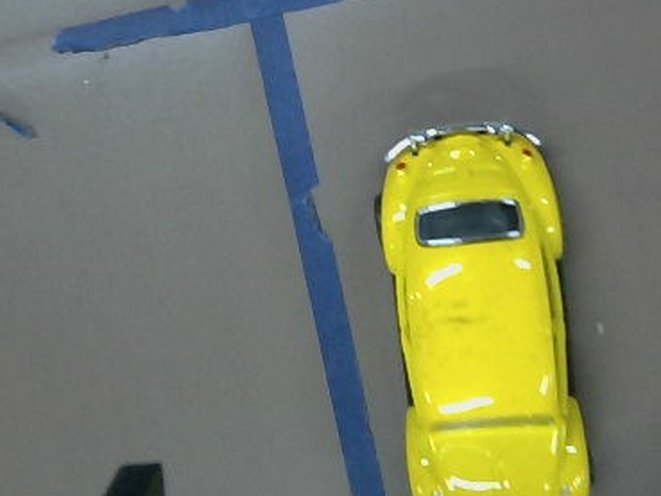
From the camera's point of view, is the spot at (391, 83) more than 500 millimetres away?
No
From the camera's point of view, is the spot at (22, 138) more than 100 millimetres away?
Yes
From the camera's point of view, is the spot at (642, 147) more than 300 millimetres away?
No
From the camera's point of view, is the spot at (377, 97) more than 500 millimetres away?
No
